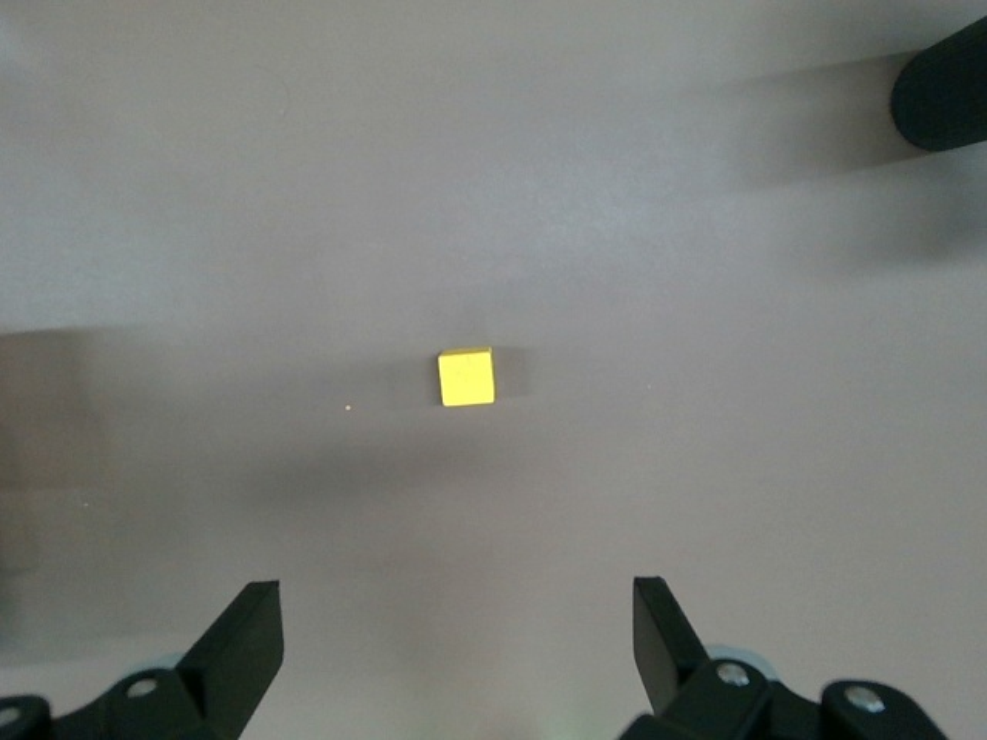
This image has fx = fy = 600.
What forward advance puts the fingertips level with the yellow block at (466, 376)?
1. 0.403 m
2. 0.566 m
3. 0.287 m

1.

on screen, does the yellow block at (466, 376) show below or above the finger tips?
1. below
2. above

2.

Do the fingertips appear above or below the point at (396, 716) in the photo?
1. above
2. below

1.

